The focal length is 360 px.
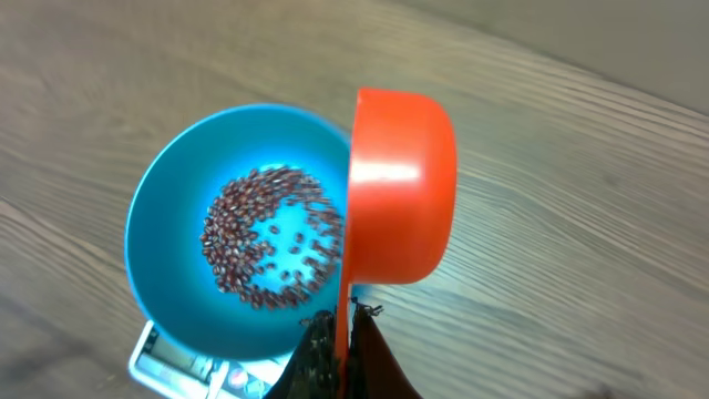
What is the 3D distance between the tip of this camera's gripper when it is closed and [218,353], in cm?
15.7

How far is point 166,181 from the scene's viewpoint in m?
0.250

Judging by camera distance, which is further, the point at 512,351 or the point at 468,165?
the point at 468,165

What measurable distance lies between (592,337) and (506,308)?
0.072 m

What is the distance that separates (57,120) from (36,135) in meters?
0.025

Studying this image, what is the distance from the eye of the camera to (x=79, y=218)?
0.338 m

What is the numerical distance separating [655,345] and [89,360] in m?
0.477

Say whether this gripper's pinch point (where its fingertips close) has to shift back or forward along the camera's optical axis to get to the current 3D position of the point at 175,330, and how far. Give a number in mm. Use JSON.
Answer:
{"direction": "forward", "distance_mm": 125}

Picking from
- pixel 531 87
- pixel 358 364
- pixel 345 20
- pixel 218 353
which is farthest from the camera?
pixel 345 20

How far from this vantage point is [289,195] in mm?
288

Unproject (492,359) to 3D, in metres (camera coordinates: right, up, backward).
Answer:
(0.116, -0.134, -0.296)

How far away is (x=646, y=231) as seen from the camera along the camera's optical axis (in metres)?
0.316

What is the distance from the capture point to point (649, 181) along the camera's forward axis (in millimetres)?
327

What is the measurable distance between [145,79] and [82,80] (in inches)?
2.70

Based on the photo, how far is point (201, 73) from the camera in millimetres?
372

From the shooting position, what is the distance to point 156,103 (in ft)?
1.199

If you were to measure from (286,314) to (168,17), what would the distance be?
34.6 centimetres

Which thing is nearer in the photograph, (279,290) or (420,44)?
(279,290)

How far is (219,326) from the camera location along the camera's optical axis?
250 mm

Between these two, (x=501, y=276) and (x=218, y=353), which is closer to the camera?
(x=218, y=353)

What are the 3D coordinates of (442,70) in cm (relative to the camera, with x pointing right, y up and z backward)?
(9.2, 12.9, -36.2)

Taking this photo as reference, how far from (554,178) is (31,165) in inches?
19.93

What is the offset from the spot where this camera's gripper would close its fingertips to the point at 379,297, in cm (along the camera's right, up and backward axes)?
(2.4, -5.1, -21.6)

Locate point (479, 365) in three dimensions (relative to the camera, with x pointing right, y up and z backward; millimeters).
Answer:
(105, -138, -295)

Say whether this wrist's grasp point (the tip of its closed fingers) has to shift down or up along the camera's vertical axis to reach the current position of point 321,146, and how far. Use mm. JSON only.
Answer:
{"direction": "up", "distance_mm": 71}

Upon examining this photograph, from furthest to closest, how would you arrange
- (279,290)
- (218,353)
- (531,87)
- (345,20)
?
(345,20)
(531,87)
(279,290)
(218,353)

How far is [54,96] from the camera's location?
0.372 meters
